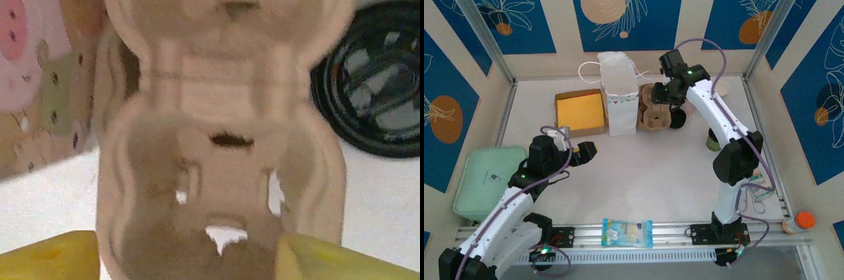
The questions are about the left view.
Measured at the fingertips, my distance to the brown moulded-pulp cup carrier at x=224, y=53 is 11.0 centimetres.
